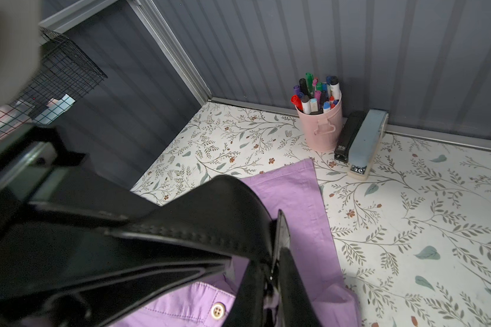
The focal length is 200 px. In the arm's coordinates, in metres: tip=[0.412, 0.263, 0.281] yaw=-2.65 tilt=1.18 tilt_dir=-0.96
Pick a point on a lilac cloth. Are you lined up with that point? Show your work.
Lilac cloth: at (286, 188)
Spot straight below the gripper: (276, 259)
Gap right in the image ~ -0.058 m (measured parallel to the ground, though from here the point appears right of the landing spot)
Gap up in the image ~ 0.188 m
Image right, in the arm's axes = (cos(yaw), sin(yaw)) = (cos(-2.65), sin(-2.65)) = (-0.882, -0.472)
Image up, in the arm's axes = (-sin(yaw), cos(yaw)) = (0.472, -0.882)
Move = gap right * image right + gap up * image up = -0.058 * (-0.882, -0.472) + 0.188 * (0.472, -0.882) = (0.140, -0.138) m
Target = tip + move = (0.412, 0.263) + (0.140, -0.138) = (0.552, 0.125) m
Distance to move = sqrt(0.140**2 + (-0.138)**2) = 0.197 m
Lined up (within 0.02 m)? 0.197 >= 0.02, so no
